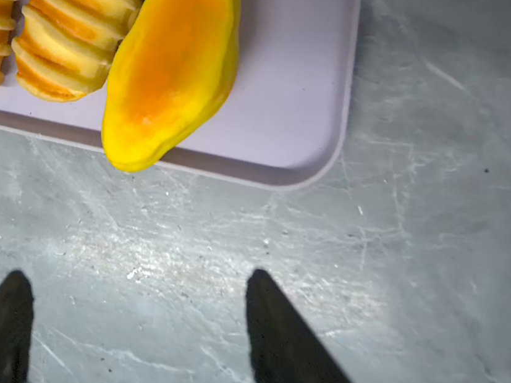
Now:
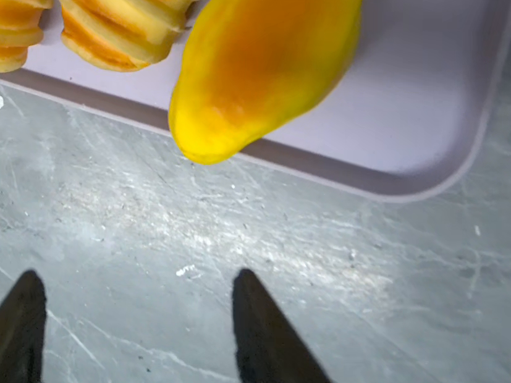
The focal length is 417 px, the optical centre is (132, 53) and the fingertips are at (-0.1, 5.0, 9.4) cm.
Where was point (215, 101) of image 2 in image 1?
[131, 117]
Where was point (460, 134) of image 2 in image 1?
[332, 128]
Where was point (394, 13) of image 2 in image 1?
[274, 35]
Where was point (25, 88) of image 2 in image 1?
out of view
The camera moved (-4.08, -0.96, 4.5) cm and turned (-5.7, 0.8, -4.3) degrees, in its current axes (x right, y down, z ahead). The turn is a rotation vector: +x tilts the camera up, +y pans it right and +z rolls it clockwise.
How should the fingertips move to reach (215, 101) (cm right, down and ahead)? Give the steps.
Match in image 1: (131, 117)
Lens distortion: small
Without the rotation = (131, 117) rotated by (5.7, -0.8, 4.3) degrees = (122, 75)
Disparity in x = 122 - 215 = -93 px
Pixels from centre = 122 - 132 = -10 px
Depth = (focal length · move right - pixels from centre · move ahead) / disparity = (417 · (-4.08) - (-10) · 4.5) / (-93) = (-1701.36 - (-45)) / (-93) = -1656.36 / (-93) = 17.8 cm
Right of the camera ≈ 3.5 cm
Down from the camera ≈ 1.9 cm
From the fingertips = (right, down, depth) - fingertips = (3.5, 1.9, 17.8) - (-0.1, 5.0, 9.4) = (3.6, -3.1, 8.4) cm
Would the fingertips close on that exact spot? no
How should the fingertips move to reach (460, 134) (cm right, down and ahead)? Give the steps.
Match in image 1: (332, 128)
Lens distortion: small
Without the rotation = (332, 128) rotated by (5.7, -0.8, 4.3) degrees = (318, 100)
Disparity in x = 318 - 460 = -142 px
Pixels from centre = 318 - 132 = 186 px
Depth = (focal length · move right - pixels from centre · move ahead) / disparity = (417 · (-4.08) - 186 · 4.5) / (-142) = (-1701.36 - 837) / (-142) = -2538.36 / (-142) = 17.9 cm
Right of the camera ≈ 14.0 cm
Down from the camera ≈ 3.3 cm
From the fingertips = (right, down, depth) - fingertips = (14.0, 3.3, 17.9) - (-0.1, 5.0, 9.4) = (14.1, -1.7, 8.5) cm
Would the fingertips close on that exact spot? no
